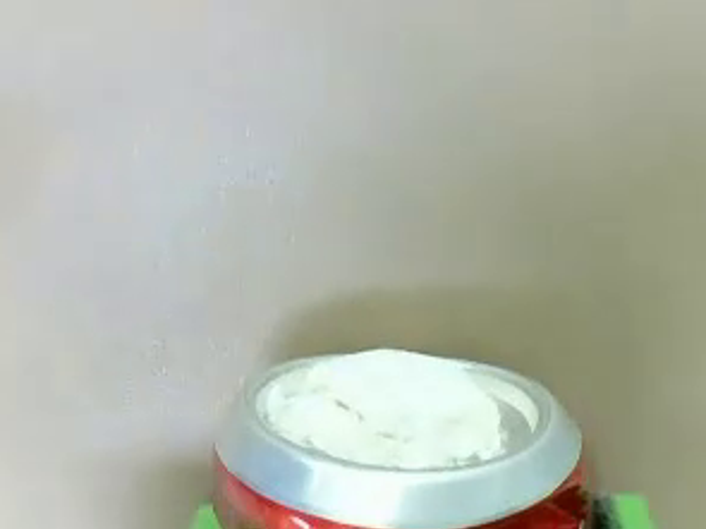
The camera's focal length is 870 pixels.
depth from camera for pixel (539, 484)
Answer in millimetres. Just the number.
111
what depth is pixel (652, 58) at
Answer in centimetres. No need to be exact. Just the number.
13
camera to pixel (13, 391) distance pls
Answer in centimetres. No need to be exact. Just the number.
15
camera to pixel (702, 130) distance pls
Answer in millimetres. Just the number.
134
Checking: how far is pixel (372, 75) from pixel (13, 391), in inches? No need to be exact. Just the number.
3
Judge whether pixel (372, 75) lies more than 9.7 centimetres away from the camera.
yes
